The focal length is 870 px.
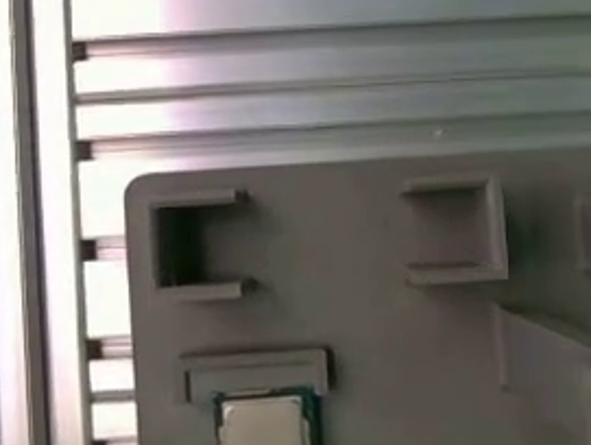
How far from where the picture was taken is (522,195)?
34.0 cm

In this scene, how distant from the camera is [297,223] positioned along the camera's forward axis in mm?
341

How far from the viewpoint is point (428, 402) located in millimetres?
340

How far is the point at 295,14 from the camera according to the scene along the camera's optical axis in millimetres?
347

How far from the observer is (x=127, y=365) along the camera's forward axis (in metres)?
0.35

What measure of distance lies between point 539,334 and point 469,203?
71 millimetres

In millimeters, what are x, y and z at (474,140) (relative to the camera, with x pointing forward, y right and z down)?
(347, 73, -33)

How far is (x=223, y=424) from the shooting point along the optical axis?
32.9 centimetres

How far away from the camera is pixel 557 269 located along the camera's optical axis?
1.112ft

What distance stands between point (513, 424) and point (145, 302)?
0.15m

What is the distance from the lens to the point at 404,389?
0.34 m

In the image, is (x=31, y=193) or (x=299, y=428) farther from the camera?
(x=31, y=193)

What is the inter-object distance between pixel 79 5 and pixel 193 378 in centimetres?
15.5

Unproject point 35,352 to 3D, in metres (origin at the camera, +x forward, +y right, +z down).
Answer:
(0.354, -0.104, 0.052)

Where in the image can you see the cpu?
(262, 437)

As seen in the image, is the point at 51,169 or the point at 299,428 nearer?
the point at 299,428

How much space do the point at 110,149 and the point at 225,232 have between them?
0.06 meters
